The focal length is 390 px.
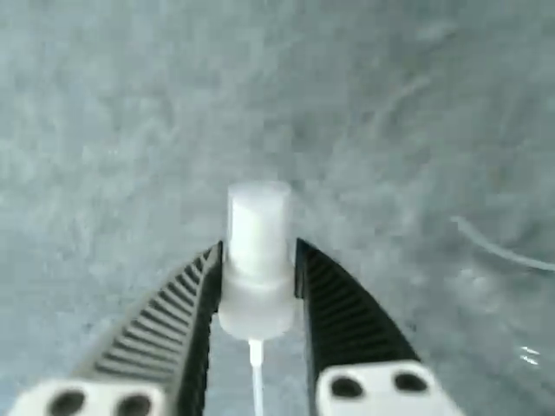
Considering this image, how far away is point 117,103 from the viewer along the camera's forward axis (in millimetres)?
177

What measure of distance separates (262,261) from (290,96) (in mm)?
85

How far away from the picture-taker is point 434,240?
0.182m

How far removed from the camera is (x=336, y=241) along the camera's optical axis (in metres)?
0.184

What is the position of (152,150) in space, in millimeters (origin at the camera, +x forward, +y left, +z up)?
(181, 57, 29)

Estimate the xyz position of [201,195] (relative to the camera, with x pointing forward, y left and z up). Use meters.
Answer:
(0.183, 0.035, 0.008)

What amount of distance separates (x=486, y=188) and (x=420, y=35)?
0.073m

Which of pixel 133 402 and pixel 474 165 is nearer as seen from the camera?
pixel 133 402

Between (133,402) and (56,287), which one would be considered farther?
(56,287)

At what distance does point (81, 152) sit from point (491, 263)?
19.7 centimetres

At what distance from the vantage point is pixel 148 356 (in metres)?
0.083

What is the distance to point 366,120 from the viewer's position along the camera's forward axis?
0.173m

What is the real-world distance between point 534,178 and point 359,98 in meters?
0.086

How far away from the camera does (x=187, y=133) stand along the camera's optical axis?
178 mm

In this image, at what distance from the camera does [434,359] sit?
195 mm

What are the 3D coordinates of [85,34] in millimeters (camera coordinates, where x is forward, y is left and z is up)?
(171, 83, 78)

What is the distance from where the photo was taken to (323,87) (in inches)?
6.72

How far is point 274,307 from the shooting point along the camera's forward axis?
123 mm

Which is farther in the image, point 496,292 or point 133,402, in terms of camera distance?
point 496,292

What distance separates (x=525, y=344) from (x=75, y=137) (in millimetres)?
236

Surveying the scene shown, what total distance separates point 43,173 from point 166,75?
0.075m
